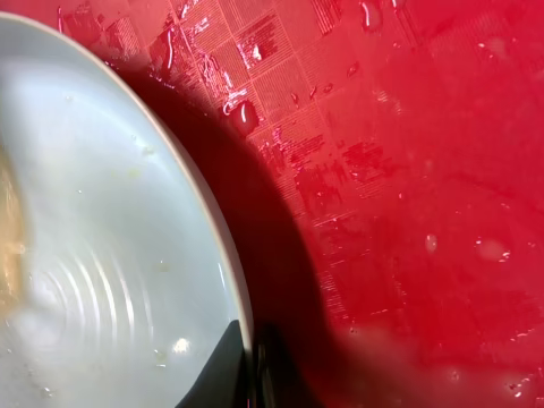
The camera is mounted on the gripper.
From where this photo was taken, how far away is the spot at pixel (41, 202) (m)?
0.118 m.
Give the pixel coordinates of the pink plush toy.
Not found.
What is the distance between the camera and the spot at pixel (351, 217) (m)?
0.086 m.
Find the plate. Give the pixel, then the depth in m.
(87, 261), 0.113 m
